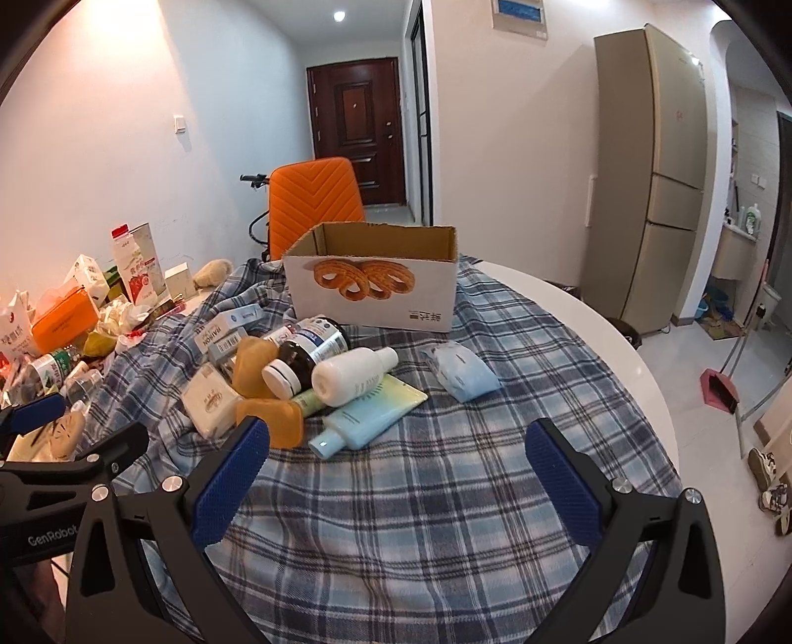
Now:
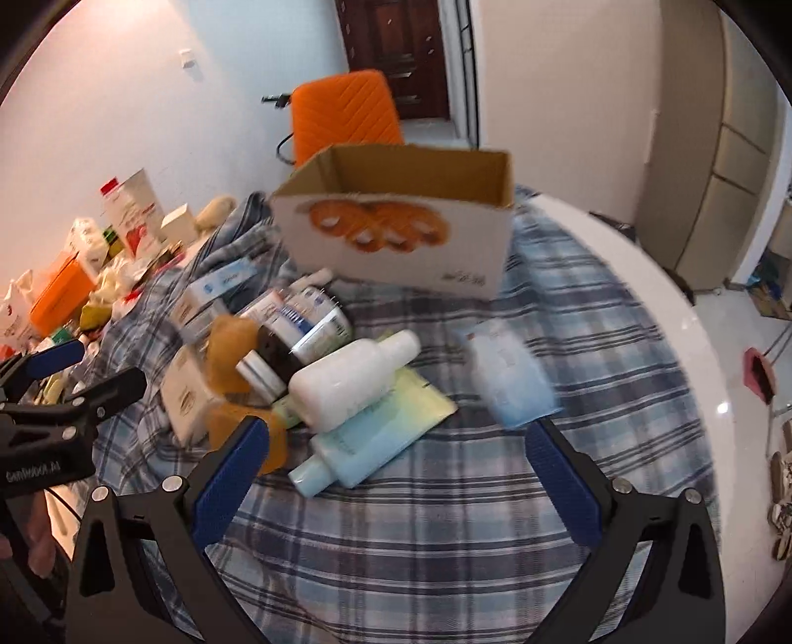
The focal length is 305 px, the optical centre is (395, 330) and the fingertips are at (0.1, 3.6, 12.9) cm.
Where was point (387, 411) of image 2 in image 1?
[379, 399]
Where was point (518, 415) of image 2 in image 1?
[473, 391]
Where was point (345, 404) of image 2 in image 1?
[355, 384]
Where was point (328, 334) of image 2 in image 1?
[333, 349]
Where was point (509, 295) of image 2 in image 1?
[460, 328]
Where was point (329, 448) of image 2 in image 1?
[341, 420]
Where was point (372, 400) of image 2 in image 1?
[369, 389]
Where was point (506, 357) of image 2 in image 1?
[460, 359]
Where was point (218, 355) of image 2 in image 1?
[246, 363]
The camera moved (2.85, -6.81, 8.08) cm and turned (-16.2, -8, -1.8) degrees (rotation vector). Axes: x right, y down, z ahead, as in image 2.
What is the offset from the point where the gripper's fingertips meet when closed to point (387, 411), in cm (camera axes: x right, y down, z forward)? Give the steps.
Same point in image 1: (379, 399)
Lens distortion: small
Corrected for the turn = (379, 399) rotated by (16.2, 8, 1.8) degrees = (421, 312)
Disparity in y = 312 − 411 = -99 px
Pixels from centre = 312 − 330 = -18 px
Depth = (focal length × move down − pixels from centre × move ahead) / disparity = (305 × (-6.81) − (-18) × 8.08) / (-99) = (-2077.05 − (-145.44)) / (-99) = -1931.61 / (-99) = 19.5 cm
Right of the camera = (x − centre x) × depth / focal length = (387 − 395) × 19.5 / 305 = -0.5 cm
Down from the camera = (y − centre y) × depth / focal length = (411 − 330) × 19.5 / 305 = 5.2 cm
From the fingertips = (right, down, depth) − fingertips = (-0.5, 5.2, 19.5) − (0.1, 3.6, 12.9) = (-0.6, 1.6, 6.6) cm
Would the fingertips close on that exact spot? no
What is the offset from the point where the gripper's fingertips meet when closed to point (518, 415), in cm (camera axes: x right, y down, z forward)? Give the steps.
Same point in image 1: (473, 391)
Lens distortion: small
Corrected for the turn = (473, 391) rotated by (16.2, 8, 1.8) degrees = (518, 308)
Disparity in y = 308 − 415 = -107 px
Pixels from centre = 308 − 330 = -22 px
Depth = (focal length × move down − pixels from centre × move ahead) / disparity = (305 × (-6.81) − (-22) × 8.08) / (-107) = (-2077.05 − (-177.76)) / (-107) = -1899.29 / (-107) = 17.8 cm
Right of the camera ≈ 7.8 cm
Down from the camera ≈ 5.4 cm
From the fingertips = (right, down, depth) − fingertips = (7.8, 5.4, 17.8) − (0.1, 3.6, 12.9) = (7.7, 1.8, 4.9) cm
Would the fingertips close on that exact spot? no
